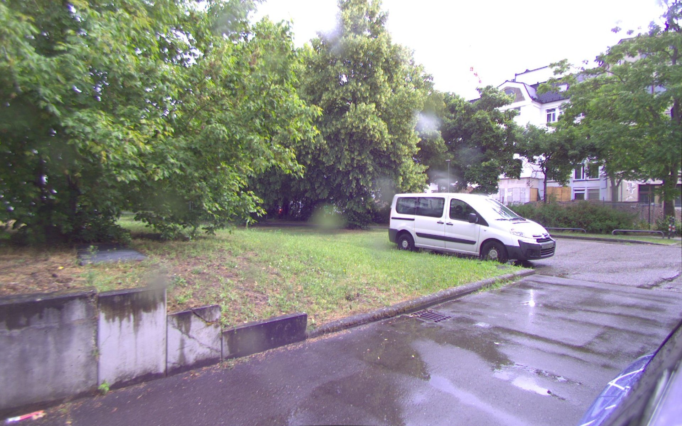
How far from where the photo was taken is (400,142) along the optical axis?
60.3ft

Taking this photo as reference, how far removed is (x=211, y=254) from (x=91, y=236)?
199 cm

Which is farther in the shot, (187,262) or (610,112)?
(610,112)

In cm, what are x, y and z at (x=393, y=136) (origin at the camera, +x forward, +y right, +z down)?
(1845, 299, -367)

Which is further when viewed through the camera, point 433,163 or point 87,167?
point 433,163

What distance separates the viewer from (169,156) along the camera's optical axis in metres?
5.21

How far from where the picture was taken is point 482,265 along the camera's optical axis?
7.88 m

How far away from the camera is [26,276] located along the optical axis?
3375 millimetres

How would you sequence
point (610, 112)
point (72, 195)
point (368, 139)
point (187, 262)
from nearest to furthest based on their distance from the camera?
point (187, 262), point (72, 195), point (368, 139), point (610, 112)

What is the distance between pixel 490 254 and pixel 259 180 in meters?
15.6

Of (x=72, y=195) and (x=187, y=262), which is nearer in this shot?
(x=187, y=262)

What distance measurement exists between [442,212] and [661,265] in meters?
5.43

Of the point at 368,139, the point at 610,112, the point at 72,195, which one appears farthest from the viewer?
the point at 610,112

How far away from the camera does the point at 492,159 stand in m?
23.9

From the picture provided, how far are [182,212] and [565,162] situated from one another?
27.3 meters

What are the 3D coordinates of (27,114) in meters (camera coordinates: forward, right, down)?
(4.17, -3.65, -1.08)

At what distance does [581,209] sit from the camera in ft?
69.0

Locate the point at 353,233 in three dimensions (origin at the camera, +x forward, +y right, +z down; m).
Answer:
(17.30, 0.84, 1.17)

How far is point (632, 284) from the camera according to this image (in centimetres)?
676

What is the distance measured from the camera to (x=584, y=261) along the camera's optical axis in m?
9.54

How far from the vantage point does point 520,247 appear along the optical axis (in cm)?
862

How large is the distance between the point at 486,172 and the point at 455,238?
52.6 feet

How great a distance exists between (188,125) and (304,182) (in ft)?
41.2
